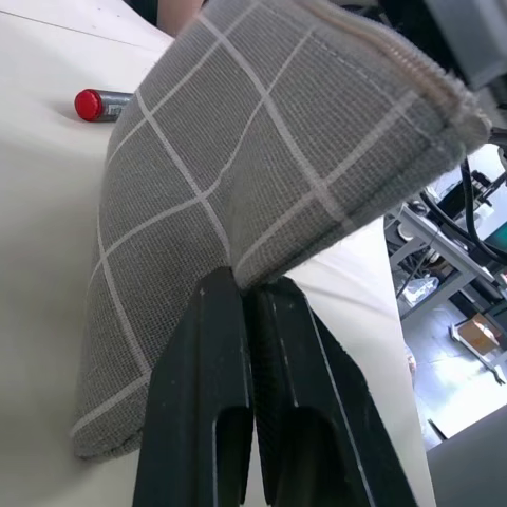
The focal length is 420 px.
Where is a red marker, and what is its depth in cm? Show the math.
Position in the image: (98, 102)
Edges: (100, 122), (104, 90)
Apparent span = sqrt((104 - 100)**2 + (122 - 90)**2) = 32 px
True span ~ 1.9 cm
Depth = focal length * true span / apparent span = 420 * 1.9 / 32 = 24.9 cm
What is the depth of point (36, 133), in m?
0.194
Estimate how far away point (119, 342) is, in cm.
11.1
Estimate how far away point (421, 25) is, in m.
0.106
